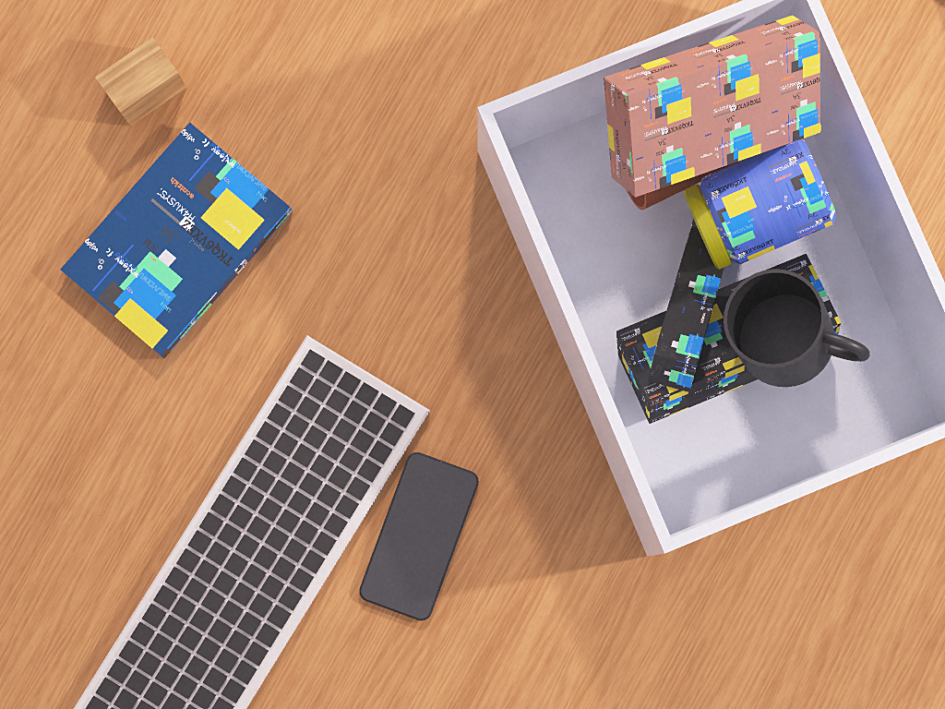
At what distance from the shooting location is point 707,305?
1706 mm

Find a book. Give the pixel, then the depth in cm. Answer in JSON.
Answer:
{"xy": [176, 240], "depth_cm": 180.0}

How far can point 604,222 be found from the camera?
5.960ft

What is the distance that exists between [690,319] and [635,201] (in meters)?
0.135

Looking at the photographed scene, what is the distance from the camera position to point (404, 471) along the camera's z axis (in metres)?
1.786

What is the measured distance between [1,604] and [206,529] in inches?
7.76

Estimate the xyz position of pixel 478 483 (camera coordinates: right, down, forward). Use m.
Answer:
(0.005, 0.116, 1.786)

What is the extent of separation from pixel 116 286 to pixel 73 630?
310 millimetres

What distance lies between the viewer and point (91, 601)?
1782 mm

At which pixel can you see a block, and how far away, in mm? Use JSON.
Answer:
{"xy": [141, 81], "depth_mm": 1781}

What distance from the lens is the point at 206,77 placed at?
1.836 meters

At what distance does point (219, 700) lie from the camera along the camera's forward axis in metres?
1.755

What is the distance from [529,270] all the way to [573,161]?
11.2cm

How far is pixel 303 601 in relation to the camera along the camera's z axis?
5.798 feet

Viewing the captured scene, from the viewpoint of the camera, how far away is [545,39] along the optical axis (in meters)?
1.839

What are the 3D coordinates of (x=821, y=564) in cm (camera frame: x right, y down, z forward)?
(31.3, 18.8, 178.3)
